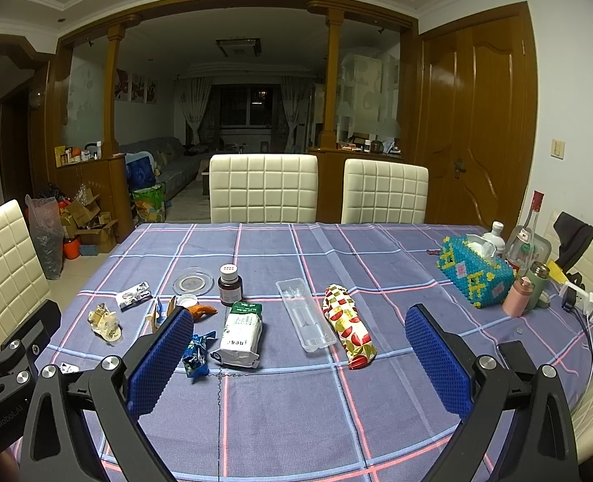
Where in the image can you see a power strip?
(584,301)

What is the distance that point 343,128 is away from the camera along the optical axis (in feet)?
8.01

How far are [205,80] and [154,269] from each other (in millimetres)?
5840

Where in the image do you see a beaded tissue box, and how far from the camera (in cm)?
(473,270), 47.4 cm

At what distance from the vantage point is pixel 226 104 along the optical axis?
4930 millimetres

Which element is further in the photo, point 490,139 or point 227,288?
point 490,139

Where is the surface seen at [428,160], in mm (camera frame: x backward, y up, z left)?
(-1892, 672, -1103)

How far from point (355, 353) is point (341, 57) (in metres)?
2.87

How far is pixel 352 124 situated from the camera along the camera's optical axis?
238.1 cm

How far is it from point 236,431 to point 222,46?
4.40 metres

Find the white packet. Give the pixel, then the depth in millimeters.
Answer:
[241, 335], 333 millimeters

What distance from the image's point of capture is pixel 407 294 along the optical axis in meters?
0.51

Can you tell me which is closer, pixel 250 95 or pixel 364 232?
pixel 364 232

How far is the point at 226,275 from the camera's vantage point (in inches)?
16.83

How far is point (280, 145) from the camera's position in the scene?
5.32 m

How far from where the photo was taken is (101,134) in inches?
78.70

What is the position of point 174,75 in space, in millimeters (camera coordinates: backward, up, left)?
(-4456, 3726, 2753)

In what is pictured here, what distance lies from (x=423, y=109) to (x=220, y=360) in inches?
92.27

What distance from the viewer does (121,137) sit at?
3120 mm

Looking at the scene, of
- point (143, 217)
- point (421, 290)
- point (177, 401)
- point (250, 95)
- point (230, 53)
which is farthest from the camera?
point (250, 95)
